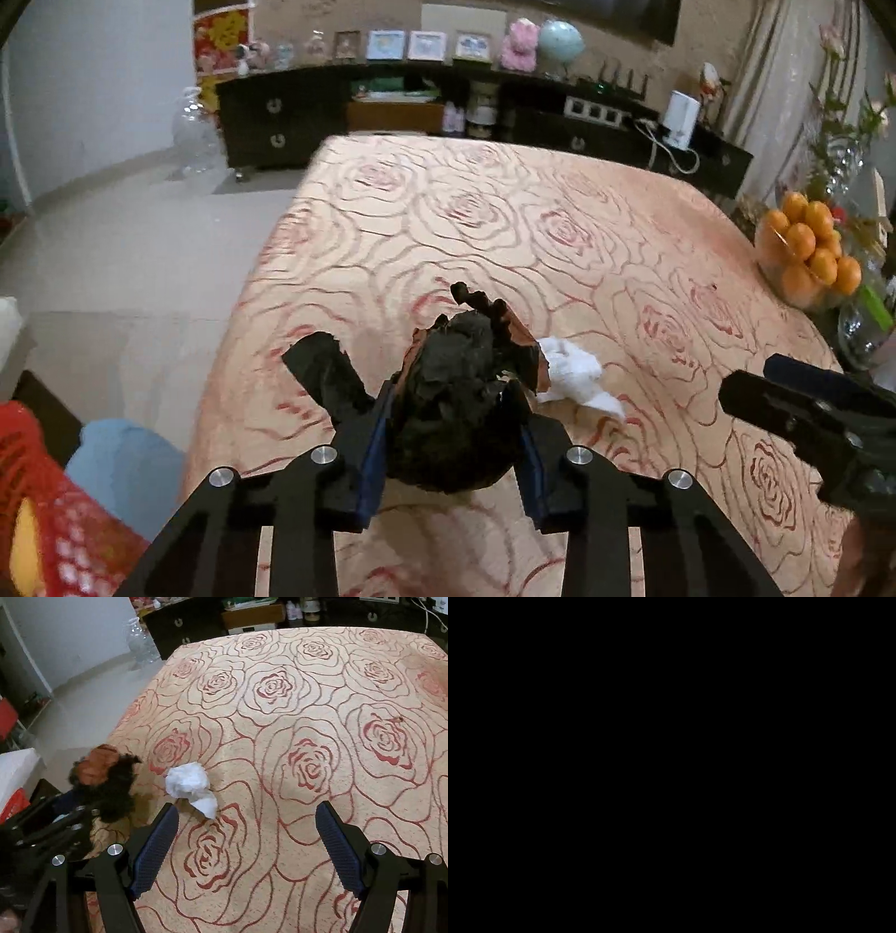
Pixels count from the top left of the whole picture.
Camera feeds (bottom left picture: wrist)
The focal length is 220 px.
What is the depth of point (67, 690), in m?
2.128
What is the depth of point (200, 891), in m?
0.150
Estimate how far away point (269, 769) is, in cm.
21.5
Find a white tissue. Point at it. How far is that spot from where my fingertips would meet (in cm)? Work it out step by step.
Where the fingertips would meet: pixel (248, 811), depth ≈ 12.9 cm
White tissue: pixel (192, 787), depth ≈ 19.4 cm
Ahead = object depth − fingertip depth = 19.4 − 12.9 = 6.5 cm
Right of the fingertips ≈ -5.1 cm
Down from the fingertips ≈ -0.3 cm
Total distance = √(ahead² + right² + down²) = √(6.5² + (-5.1)² + (-0.3)²) = 8.3 cm
